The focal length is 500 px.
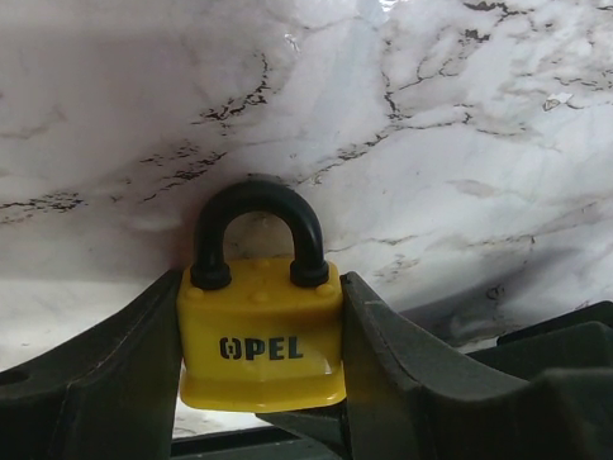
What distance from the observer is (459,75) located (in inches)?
4.58

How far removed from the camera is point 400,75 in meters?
0.112

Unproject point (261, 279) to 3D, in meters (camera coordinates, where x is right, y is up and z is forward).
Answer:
(-0.012, -0.013, 0.134)

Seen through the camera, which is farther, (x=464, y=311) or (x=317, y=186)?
(x=464, y=311)

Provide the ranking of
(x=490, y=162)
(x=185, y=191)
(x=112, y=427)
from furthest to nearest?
(x=490, y=162) → (x=185, y=191) → (x=112, y=427)

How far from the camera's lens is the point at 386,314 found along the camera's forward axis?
0.340 feet

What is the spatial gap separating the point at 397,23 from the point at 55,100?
7.1 centimetres

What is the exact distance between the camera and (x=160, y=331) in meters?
0.107

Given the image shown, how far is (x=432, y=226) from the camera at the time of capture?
0.533ft

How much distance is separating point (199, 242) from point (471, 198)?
8.5cm

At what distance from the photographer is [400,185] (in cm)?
14.3

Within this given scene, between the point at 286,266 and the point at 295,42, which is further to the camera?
the point at 286,266

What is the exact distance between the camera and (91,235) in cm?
12.5

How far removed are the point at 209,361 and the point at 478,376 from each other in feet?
0.258

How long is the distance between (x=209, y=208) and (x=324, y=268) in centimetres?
3.4

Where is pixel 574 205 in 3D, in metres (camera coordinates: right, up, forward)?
(0.093, 0.008, 0.176)

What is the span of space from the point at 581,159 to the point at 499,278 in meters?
0.064

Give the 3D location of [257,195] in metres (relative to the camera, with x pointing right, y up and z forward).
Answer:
(-0.012, 0.008, 0.121)

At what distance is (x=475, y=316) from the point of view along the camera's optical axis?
227 mm

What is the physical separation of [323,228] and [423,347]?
67mm

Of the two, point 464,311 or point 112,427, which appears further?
point 464,311

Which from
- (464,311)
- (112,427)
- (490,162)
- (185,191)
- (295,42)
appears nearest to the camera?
(112,427)

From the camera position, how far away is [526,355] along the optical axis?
17.7 centimetres
